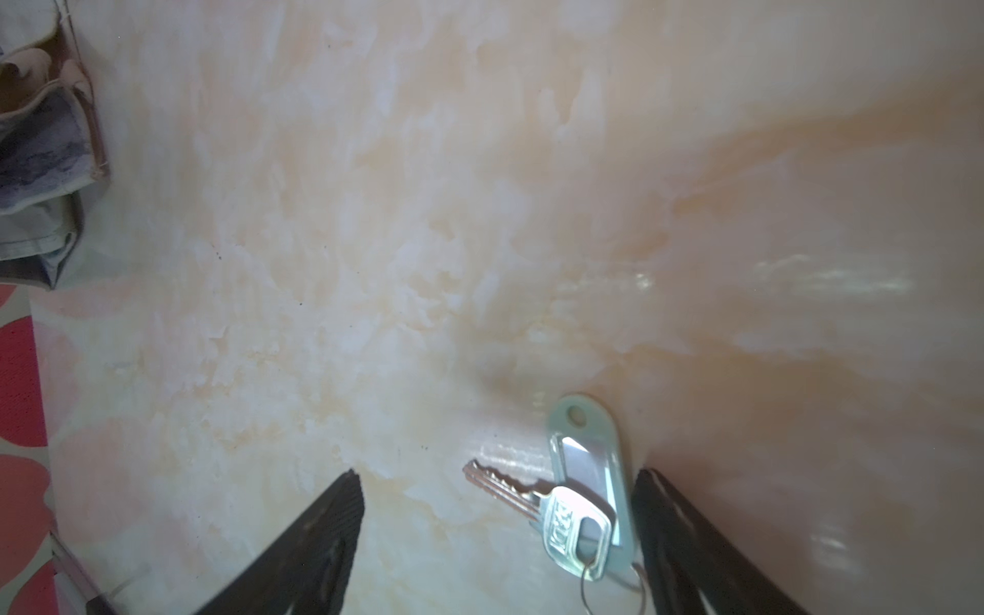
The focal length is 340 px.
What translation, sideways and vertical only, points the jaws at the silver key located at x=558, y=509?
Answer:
0.019 meters to the right, 0.015 meters down.
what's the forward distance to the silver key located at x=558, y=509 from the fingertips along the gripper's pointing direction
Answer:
0.006 meters.
